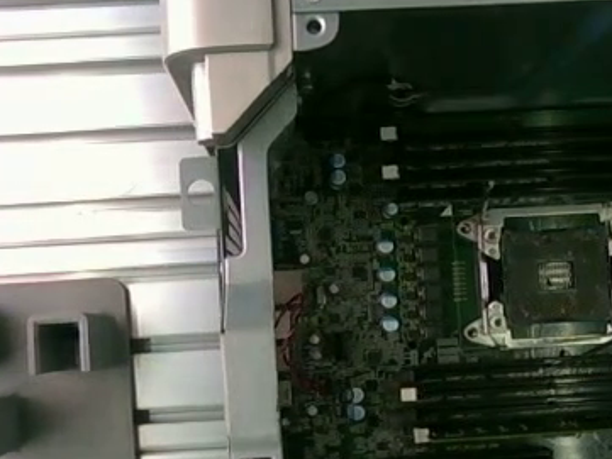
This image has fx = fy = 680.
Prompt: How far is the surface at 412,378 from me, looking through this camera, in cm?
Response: It's 34.7 cm away.

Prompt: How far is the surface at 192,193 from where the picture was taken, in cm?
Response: Estimated at 22.9 cm.

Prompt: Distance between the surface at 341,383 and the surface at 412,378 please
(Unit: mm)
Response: That's roughly 37 mm.

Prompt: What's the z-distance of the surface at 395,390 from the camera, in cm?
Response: Approximately 35.1 cm.

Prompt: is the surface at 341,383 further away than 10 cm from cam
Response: Yes

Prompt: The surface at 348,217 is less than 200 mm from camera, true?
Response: No

